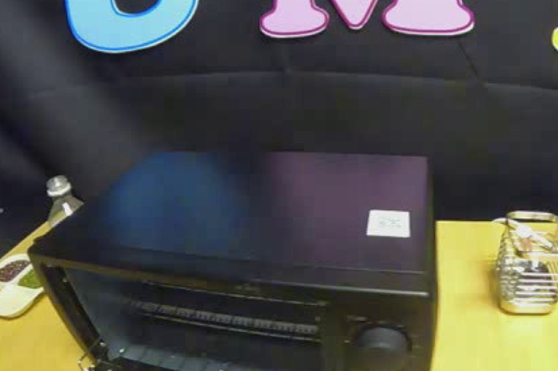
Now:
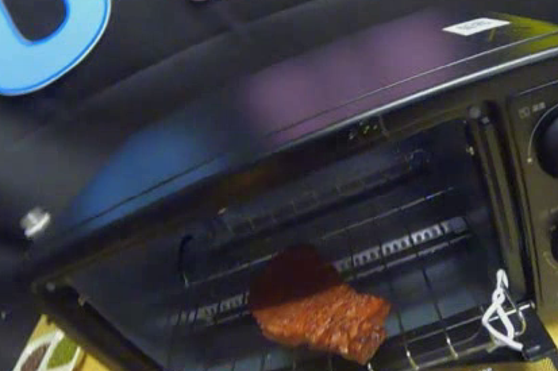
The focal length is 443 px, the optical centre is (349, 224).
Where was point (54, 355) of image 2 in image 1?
[28, 276]
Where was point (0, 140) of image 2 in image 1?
[63, 78]
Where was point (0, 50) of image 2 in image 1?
[94, 7]
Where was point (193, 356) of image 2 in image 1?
[124, 332]
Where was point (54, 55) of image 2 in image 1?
[134, 31]
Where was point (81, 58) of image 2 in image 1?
[155, 44]
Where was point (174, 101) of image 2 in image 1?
[213, 113]
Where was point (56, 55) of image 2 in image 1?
[135, 32]
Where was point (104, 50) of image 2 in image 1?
[175, 45]
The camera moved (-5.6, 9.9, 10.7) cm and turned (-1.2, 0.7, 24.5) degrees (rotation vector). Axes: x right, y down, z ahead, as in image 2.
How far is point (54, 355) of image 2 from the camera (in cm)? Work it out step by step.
In image 1: (28, 276)
Lens distortion: too large to triangulate
Estimated depth ≈ 41.5 cm
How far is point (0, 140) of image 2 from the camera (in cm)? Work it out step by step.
In image 1: (63, 78)
Lens distortion: too large to triangulate
Estimated depth ≈ 55.7 cm
